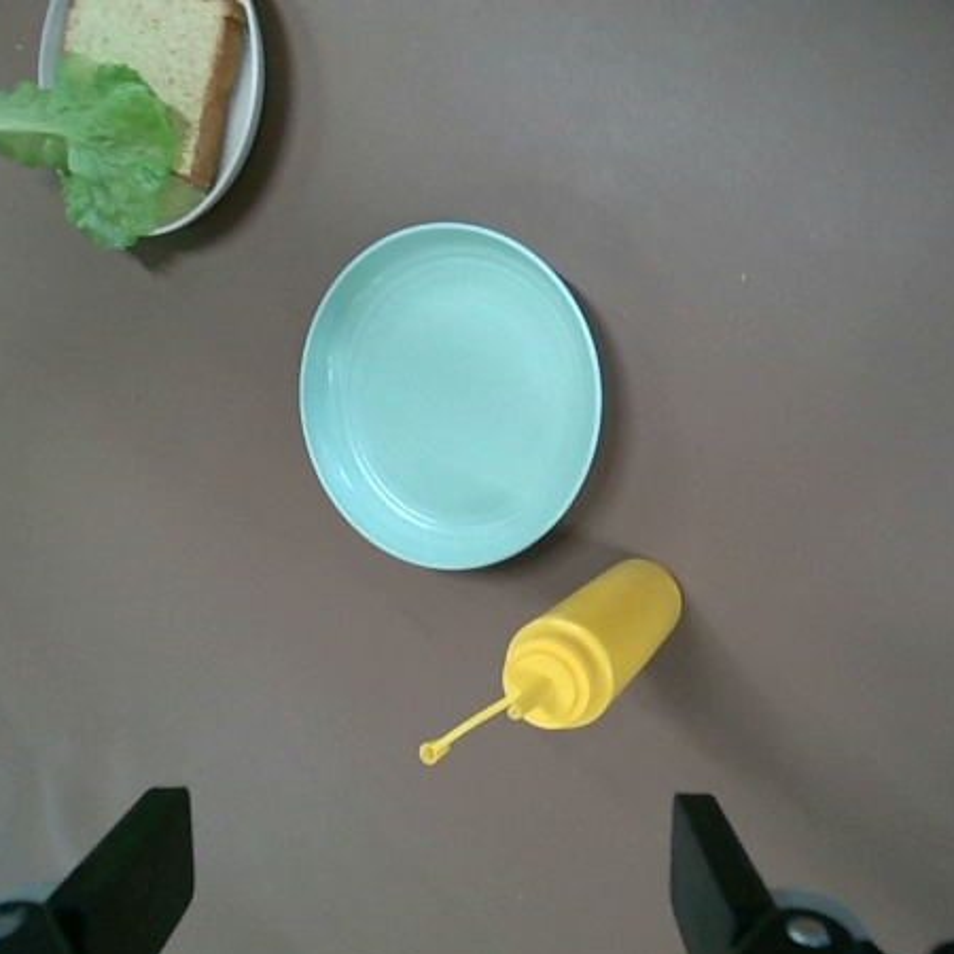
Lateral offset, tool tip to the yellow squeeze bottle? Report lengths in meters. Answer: 0.047 to the right
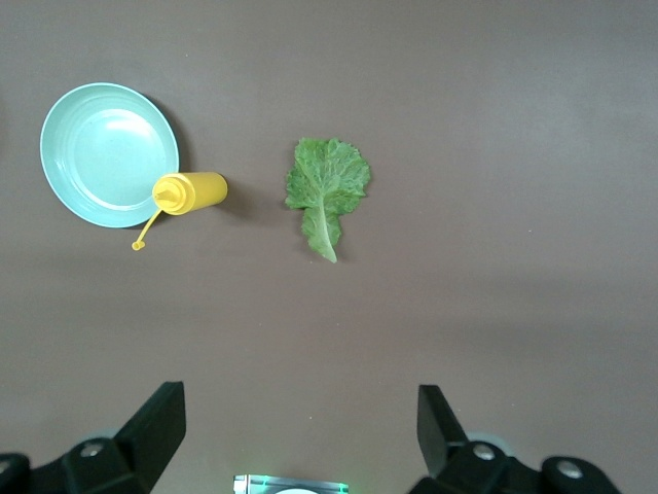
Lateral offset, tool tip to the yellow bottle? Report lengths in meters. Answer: 0.152 to the left
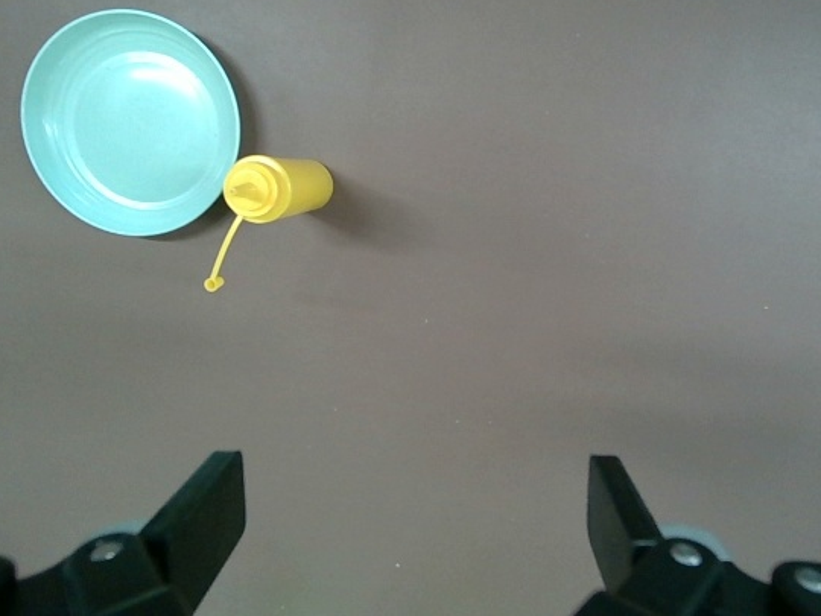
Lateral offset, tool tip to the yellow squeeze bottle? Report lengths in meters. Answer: 0.121 to the left
